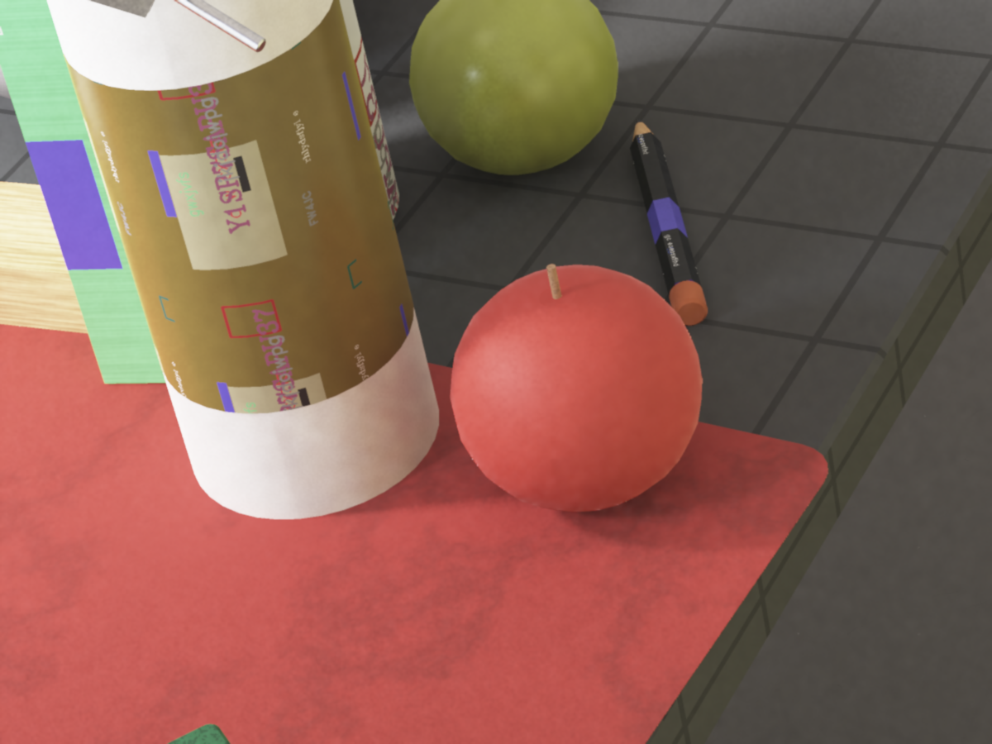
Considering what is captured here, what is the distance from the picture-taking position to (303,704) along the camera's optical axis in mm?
819

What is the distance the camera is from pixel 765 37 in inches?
41.07

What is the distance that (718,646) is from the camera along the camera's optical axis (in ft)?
2.683

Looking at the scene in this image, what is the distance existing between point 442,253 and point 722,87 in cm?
12.0

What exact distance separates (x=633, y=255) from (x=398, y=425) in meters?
0.118

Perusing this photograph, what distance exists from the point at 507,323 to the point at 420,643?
9.1cm

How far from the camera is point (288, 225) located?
822 mm

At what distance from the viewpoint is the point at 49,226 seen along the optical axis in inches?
38.76

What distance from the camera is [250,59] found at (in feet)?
2.595

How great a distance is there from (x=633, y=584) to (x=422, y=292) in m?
0.164

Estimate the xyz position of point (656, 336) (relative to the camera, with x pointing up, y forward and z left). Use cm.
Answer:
(1.0, 83.0, -4.4)

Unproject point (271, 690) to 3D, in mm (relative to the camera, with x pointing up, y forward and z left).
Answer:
(-87, 825, 61)

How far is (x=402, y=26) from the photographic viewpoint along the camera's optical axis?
43.03 inches

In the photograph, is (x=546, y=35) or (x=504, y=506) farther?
(x=546, y=35)

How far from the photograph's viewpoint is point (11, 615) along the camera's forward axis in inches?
34.27

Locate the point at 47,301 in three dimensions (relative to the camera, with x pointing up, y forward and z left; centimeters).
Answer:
(2.3, 97.3, 14.4)

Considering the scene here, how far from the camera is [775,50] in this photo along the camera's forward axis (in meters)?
1.035

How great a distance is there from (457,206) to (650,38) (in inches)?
4.31

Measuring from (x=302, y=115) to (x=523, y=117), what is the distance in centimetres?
16.8

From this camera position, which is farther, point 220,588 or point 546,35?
point 546,35
